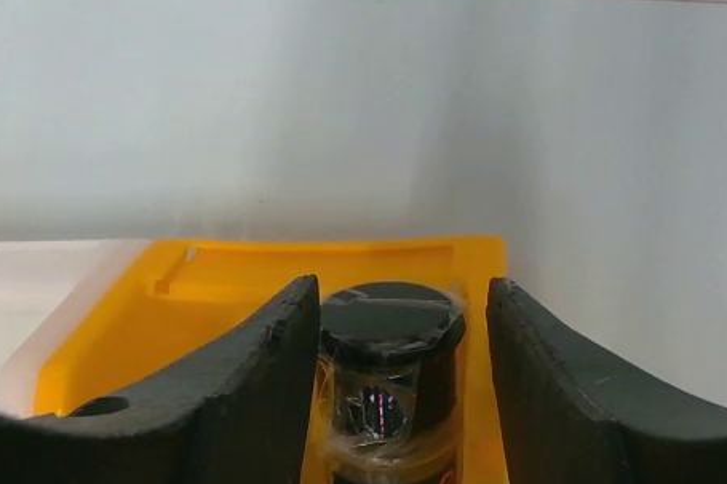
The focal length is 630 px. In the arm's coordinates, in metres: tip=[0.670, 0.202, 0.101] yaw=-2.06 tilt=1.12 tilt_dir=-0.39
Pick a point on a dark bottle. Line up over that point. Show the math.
Dark bottle: at (390, 334)
Going straight down, the gripper lands at: (404, 292)
Error right in the picture ≈ 0.000 m
Error up in the picture ≈ -0.010 m
Picture right, in the arm's axes = (cos(yaw), sin(yaw)) = (cos(-2.06), sin(-2.06)) = (-0.470, -0.883)
Picture up, in the arm's axes = (-sin(yaw), cos(yaw)) = (0.883, -0.470)
Move = error right · picture right + error up · picture up = 0.000 · (-0.470, -0.883) + (-0.010) · (0.883, -0.470) = (-0.009, 0.005) m
Target = tip + move = (0.670, 0.202) + (-0.009, 0.005) = (0.661, 0.207) m
Length of the move = √((-0.009)² + 0.005²) = 0.010 m
Lined up before moving (within 0.02 m)? 0.010 < 0.02, so yes
